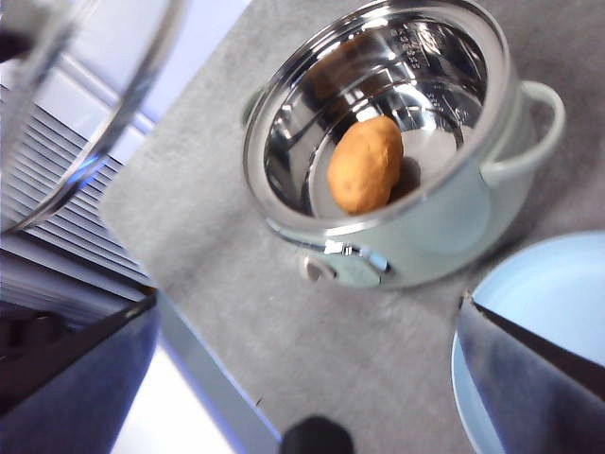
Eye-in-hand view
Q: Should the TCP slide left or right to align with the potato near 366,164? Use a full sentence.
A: Relative to the gripper, the potato near 366,164 is on the right.
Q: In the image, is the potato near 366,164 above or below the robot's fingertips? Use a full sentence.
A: The potato near 366,164 appears above the robot's fingertips in the image.
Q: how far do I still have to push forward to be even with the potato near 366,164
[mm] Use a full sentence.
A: In the gripper's forward direction, the gap from the tips to the potato near 366,164 measures 250 millimetres.
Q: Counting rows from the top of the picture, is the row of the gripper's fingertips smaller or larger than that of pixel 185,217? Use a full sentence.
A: The row number is larger for the gripper's fingertips.
